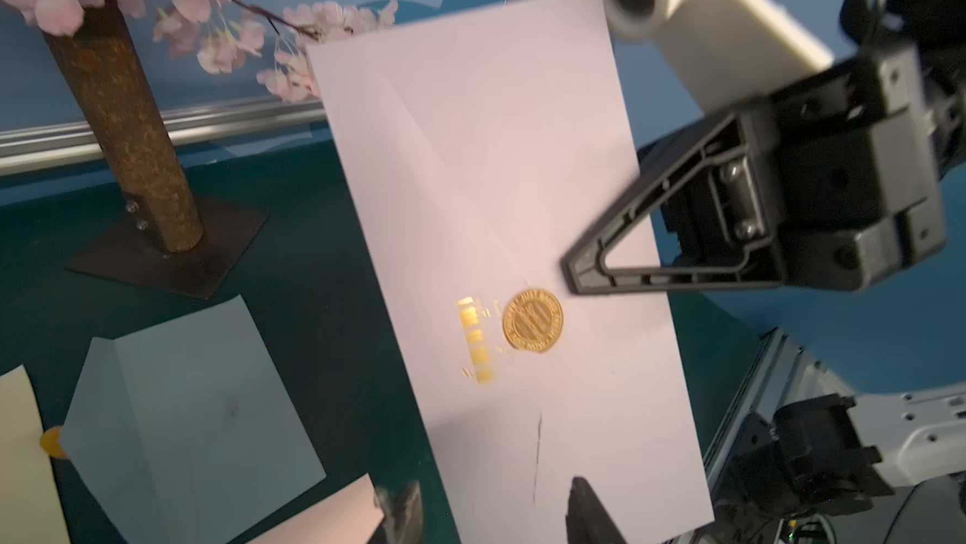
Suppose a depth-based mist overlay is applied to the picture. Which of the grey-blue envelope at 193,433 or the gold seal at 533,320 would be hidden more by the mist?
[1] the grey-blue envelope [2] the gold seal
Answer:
1
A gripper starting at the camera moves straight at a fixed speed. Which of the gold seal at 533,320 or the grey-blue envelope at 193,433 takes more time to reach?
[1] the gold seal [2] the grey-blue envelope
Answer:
2
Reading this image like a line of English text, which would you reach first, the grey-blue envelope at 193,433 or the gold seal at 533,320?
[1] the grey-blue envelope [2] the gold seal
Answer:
1
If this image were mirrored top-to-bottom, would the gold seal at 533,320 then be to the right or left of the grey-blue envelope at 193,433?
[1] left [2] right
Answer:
2
